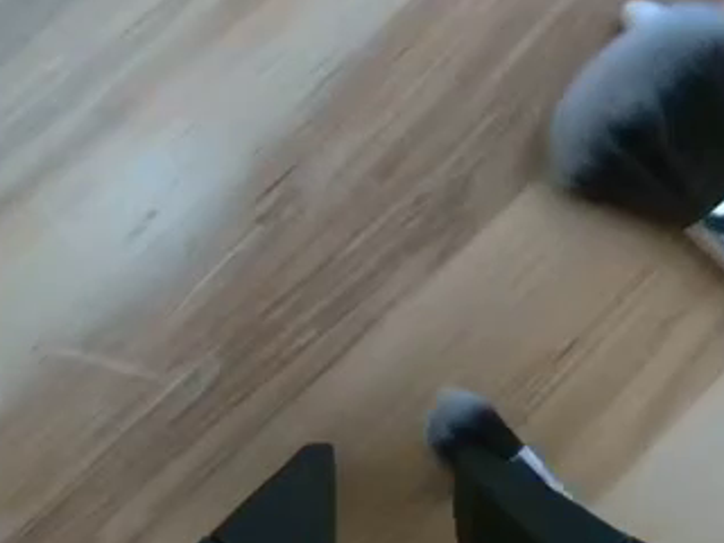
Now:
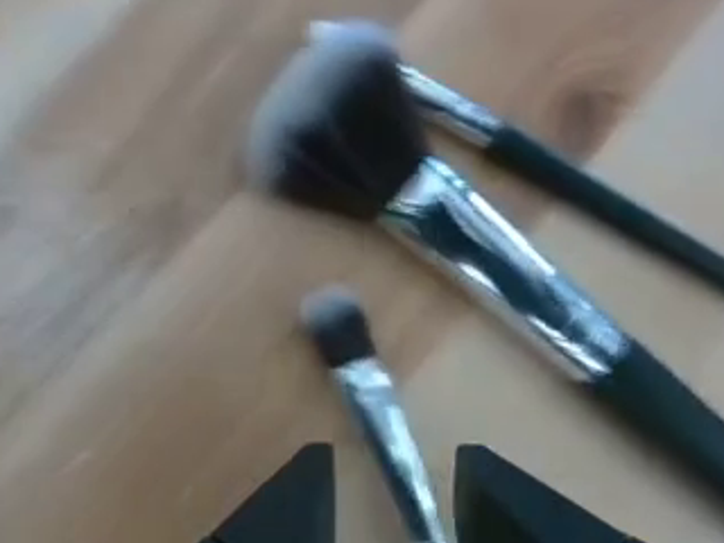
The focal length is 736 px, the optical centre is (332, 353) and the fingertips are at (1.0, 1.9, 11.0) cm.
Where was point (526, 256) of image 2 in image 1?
out of view
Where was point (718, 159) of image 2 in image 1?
out of view
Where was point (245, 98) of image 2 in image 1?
[549, 81]
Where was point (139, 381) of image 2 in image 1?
[413, 380]
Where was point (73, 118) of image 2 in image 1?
[368, 94]
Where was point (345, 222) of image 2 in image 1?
[646, 227]
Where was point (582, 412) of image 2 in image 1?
out of view
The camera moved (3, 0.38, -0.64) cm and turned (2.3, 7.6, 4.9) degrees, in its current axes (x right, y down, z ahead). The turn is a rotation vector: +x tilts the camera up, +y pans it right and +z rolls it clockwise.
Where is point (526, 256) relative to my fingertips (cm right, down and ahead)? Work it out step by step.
Match in image 1: out of view, so can't triangulate
Depth ≈ 13.3 cm
Right of the camera = (x − centre x) × depth ÷ focal length = (526 − 332) × 13.3 ÷ 736 = 3.5 cm
Down from the camera = (y − centre y) × depth ÷ focal length = (256 − 353) × 13.3 ÷ 736 = -1.8 cm
Offset = (right, down, depth) − fingertips = (3.5, -1.8, 13.3) − (1.0, 1.9, 11.0) = (2.5, -3.7, 2.3) cm
Between the fingers? no
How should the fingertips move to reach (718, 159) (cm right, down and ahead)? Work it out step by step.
Match in image 1: out of view, so can't triangulate
Depth ≈ 15.2 cm
Right of the camera = (x − centre x) × depth ÷ focal length = (718 − 332) × 15.2 ÷ 736 = 8.0 cm
Down from the camera = (y − centre y) × depth ÷ focal length = (159 − 353) × 15.2 ÷ 736 = -4.0 cm
Offset = (right, down, depth) − fingertips = (8.0, -4.0, 15.2) − (1.0, 1.9, 11.0) = (7.0, -5.9, 4.2) cm
Between the fingers? no
